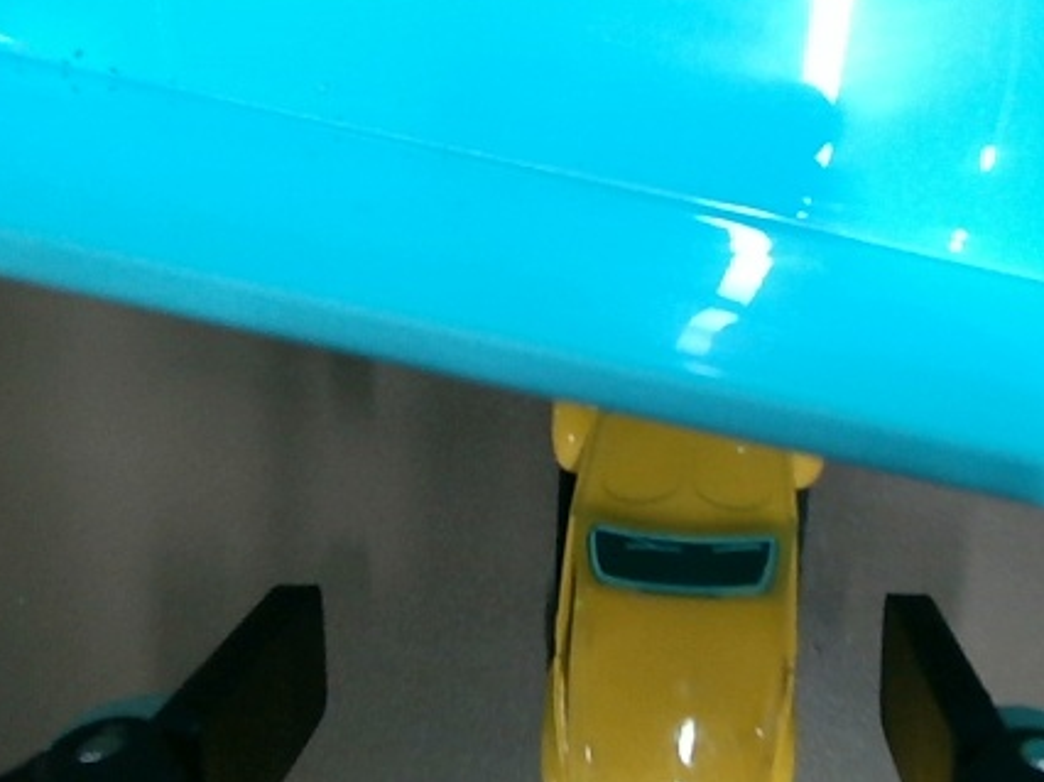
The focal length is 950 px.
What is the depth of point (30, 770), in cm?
10.3
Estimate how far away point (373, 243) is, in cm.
10.3
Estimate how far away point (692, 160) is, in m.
0.170
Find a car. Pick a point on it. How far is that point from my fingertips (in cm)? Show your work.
Where the fingertips would meet: pixel (604, 646), depth: about 16.4 cm
Car: pixel (682, 520), depth: about 15.4 cm
Ahead = object depth - fingertip depth = 15.4 - 16.4 = -1.0 cm
Right of the fingertips: about 1.3 cm
Down from the fingertips: about -2.4 cm
Straight-line distance = sqrt(ahead^2 + right^2 + down^2) = sqrt((-1.0)^2 + 1.3^2 + (-2.4)^2) = 2.9 cm
